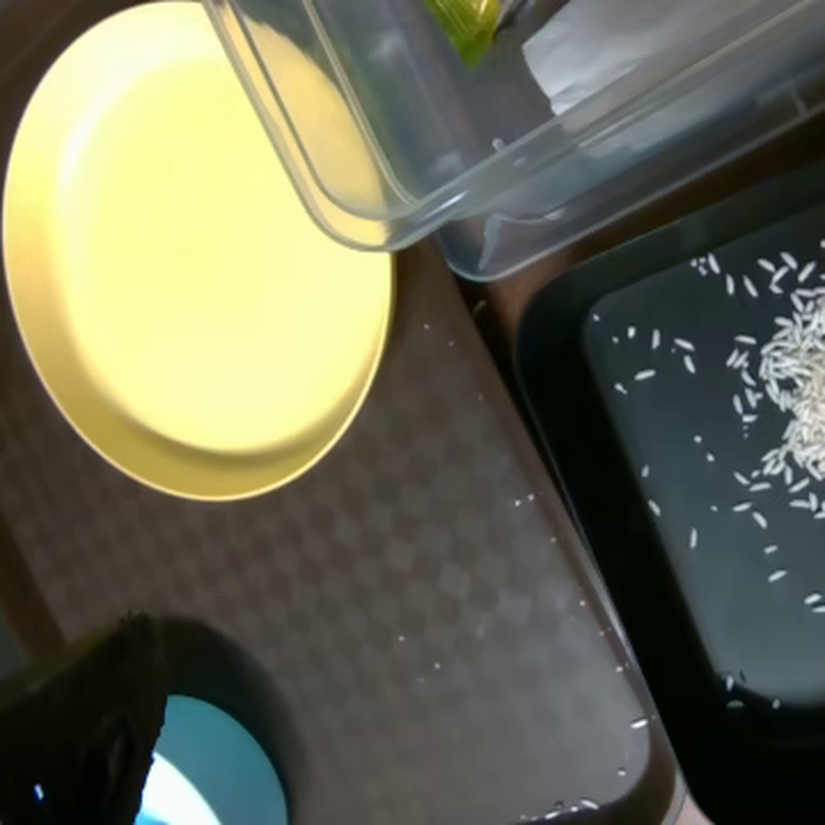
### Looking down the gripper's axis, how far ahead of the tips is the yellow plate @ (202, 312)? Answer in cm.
22.1 centimeters.

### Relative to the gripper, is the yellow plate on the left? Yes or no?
Yes.

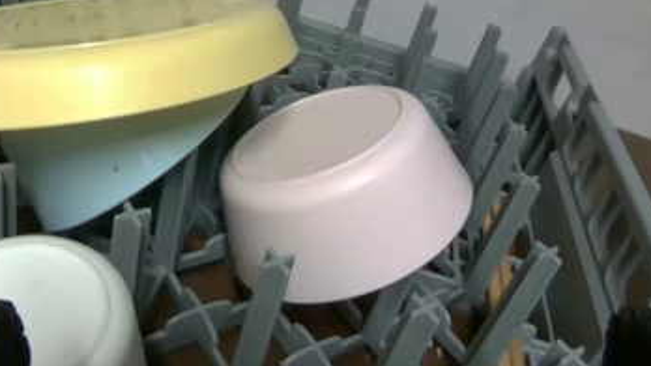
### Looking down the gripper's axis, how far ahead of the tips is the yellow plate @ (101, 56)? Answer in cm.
11.9 centimeters.

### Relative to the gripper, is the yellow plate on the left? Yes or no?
Yes.

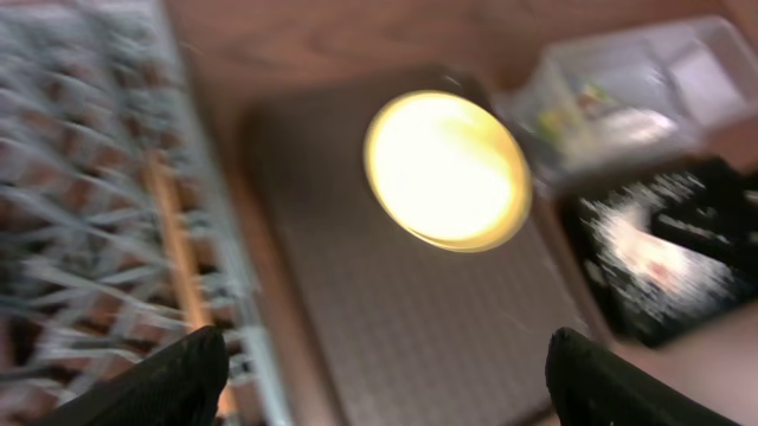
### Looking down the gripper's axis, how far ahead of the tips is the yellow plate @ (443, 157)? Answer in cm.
35.6 centimeters.

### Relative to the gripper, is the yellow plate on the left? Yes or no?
No.

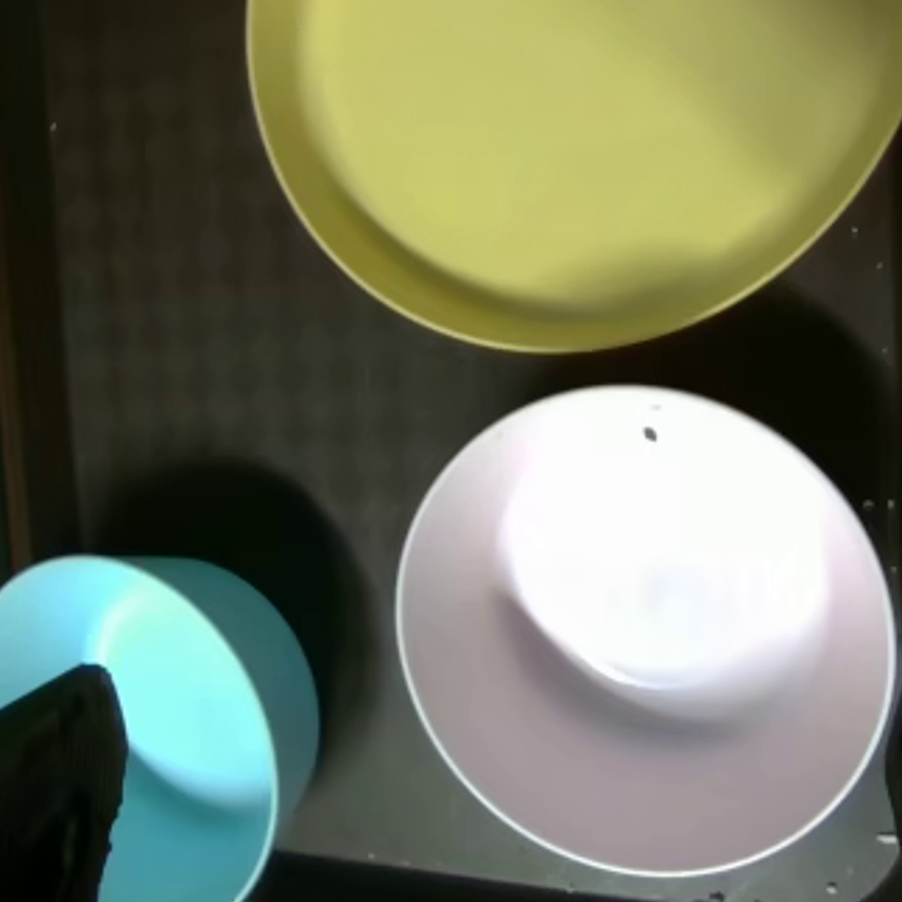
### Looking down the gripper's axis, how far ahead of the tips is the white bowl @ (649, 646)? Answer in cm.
13.8 centimeters.

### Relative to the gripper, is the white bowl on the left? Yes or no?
No.

